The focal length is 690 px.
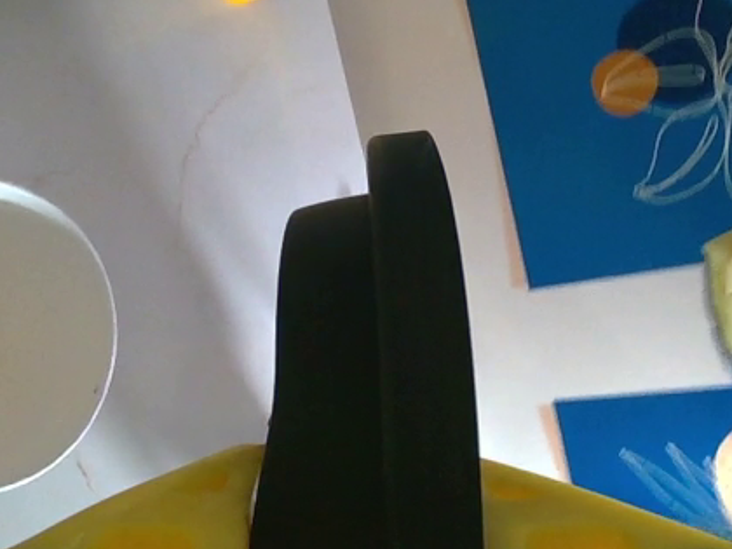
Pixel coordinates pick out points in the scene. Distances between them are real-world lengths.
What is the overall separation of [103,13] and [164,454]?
0.260 meters

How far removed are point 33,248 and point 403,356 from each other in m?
0.185

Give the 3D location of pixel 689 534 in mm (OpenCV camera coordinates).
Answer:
(32, 26, 70)

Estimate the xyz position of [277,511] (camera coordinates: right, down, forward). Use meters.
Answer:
(-0.009, 0.023, 0.069)

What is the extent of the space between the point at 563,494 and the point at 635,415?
0.703 metres

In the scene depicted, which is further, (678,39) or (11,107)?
(678,39)

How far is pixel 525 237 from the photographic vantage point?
72.0 centimetres

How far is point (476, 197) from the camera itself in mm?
728

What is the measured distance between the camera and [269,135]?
545 millimetres

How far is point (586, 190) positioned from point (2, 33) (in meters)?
0.539

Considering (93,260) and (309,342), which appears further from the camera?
(93,260)

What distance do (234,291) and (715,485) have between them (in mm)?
541

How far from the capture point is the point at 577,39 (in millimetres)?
657

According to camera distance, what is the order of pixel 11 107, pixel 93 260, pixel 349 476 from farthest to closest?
pixel 11 107, pixel 93 260, pixel 349 476

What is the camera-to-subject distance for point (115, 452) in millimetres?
360

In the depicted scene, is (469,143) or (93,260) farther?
(469,143)

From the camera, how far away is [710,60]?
0.621 m

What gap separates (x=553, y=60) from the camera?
0.670 meters

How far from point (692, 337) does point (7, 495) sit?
613mm

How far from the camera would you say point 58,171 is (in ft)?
1.151

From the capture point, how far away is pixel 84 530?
7.2cm

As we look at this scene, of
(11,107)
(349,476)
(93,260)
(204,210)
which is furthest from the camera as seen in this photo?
(204,210)

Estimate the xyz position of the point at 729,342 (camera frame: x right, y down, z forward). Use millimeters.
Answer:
(122, 23, 232)
